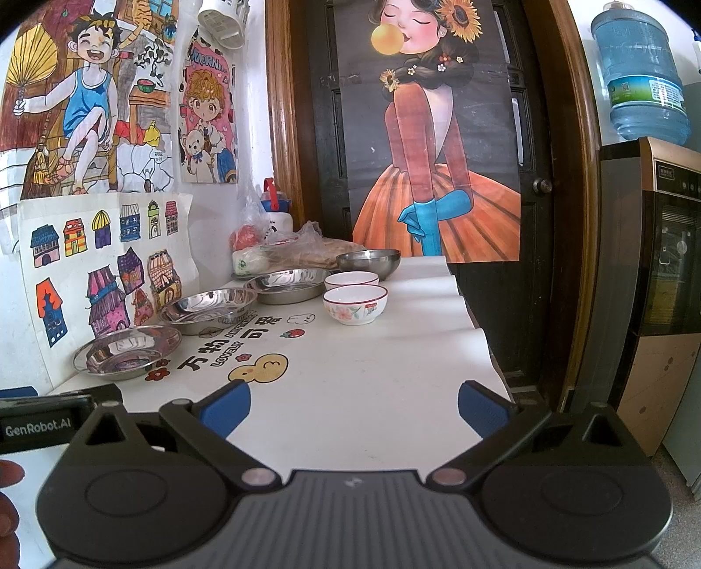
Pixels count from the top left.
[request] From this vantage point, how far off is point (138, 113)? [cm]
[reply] I'd estimate 38.7 centimetres.
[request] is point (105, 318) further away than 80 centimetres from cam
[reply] no
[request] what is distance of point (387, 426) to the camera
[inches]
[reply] The camera is 9.1 inches from point (387, 426).
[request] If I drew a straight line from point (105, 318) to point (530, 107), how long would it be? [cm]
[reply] Approximately 131.6 centimetres.
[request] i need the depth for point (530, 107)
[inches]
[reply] Around 34.1 inches.
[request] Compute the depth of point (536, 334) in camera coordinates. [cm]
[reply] Roughly 113.3 centimetres from the viewpoint.
